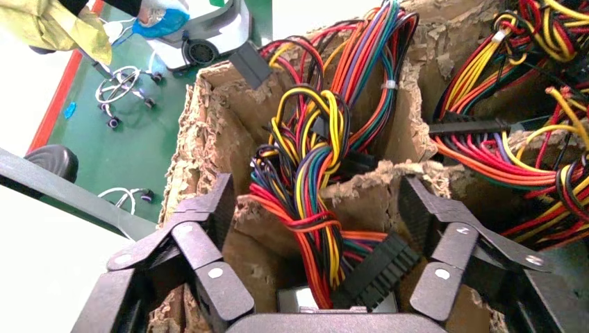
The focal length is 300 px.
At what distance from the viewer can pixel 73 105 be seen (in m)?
2.270

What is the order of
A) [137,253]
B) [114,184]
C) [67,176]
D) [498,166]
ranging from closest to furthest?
[137,253]
[498,166]
[67,176]
[114,184]

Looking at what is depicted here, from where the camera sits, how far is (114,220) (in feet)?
1.923

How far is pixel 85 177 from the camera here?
1.819 metres

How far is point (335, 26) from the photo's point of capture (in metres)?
0.171

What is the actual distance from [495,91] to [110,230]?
635 mm

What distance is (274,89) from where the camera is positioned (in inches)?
8.03

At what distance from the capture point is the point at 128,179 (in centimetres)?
169.4

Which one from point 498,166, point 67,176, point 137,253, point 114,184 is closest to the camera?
point 137,253

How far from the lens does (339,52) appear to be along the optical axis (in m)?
0.176

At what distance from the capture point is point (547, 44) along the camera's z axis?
15.4 centimetres

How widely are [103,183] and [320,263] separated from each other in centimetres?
194.7

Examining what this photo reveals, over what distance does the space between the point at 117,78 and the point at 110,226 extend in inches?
76.60

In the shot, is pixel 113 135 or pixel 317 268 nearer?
pixel 317 268

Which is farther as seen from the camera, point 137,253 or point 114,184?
point 114,184

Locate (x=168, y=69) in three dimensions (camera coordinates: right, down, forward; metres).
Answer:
(-0.862, -0.680, 2.028)

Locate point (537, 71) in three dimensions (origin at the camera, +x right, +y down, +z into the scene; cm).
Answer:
(13.9, -5.7, 17.3)

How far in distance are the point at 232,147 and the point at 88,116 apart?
2.442 meters

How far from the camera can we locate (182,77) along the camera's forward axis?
79.76 inches

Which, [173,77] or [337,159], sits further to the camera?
[173,77]

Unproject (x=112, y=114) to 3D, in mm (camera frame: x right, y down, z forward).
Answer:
(-1253, -382, 2052)

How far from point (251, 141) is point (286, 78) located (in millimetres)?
60

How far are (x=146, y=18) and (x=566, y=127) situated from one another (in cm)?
194.2
